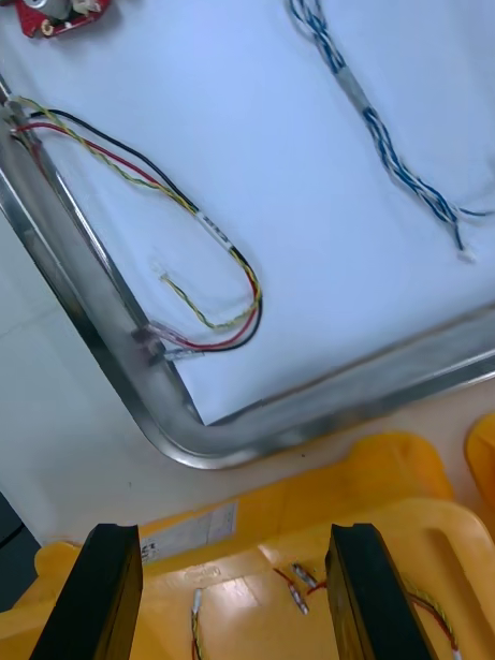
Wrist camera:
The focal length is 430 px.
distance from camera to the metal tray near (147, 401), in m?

0.222 meters

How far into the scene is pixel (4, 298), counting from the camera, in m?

0.248 meters

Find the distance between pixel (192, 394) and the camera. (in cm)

24.2 centimeters

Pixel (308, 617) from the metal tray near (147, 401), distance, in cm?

19.4 centimeters

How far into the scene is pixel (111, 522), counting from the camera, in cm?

29.2 centimeters

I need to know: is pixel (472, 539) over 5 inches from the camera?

yes

